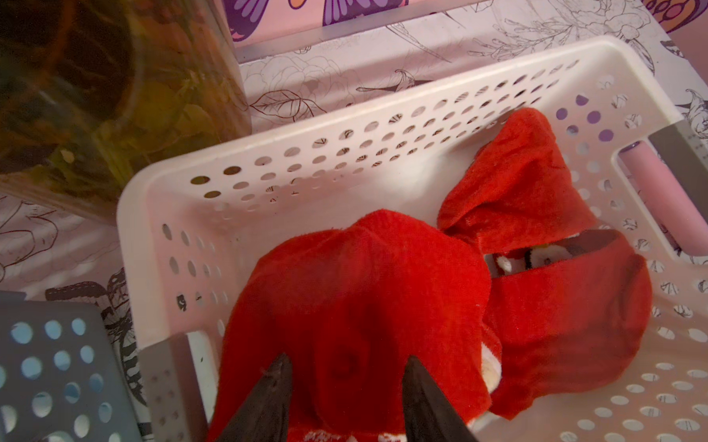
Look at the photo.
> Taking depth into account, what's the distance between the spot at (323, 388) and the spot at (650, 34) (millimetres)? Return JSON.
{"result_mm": 483}
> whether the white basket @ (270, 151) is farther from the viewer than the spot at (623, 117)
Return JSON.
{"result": false}
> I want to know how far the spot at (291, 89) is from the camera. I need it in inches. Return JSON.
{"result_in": 8.7}
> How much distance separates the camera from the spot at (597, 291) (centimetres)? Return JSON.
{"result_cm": 18.3}
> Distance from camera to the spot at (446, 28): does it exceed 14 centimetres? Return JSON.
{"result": true}
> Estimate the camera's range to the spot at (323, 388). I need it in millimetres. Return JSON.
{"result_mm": 97}
